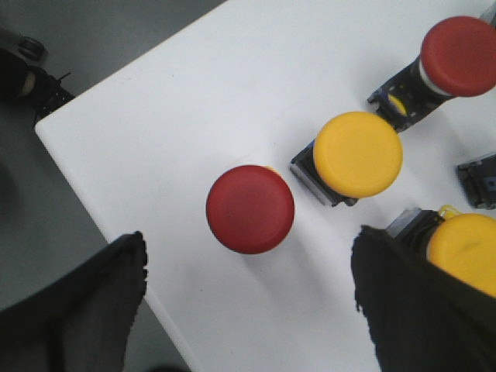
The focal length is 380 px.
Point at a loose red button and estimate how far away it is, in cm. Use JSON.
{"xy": [249, 208], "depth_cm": 16.0}
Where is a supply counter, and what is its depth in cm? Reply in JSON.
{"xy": [232, 93], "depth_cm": 24.5}
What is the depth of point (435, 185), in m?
0.239
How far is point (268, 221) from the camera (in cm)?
16.0
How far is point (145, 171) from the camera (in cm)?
23.7
